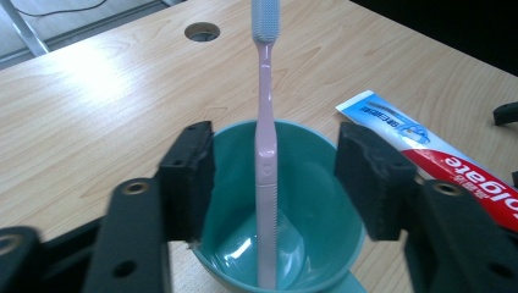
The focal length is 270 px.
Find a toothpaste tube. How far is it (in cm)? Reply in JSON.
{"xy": [446, 165], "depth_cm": 22.7}
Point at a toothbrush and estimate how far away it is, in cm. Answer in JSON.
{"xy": [266, 227], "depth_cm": 13.4}
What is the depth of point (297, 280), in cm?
18.9
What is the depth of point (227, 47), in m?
0.35
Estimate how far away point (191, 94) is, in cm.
29.7
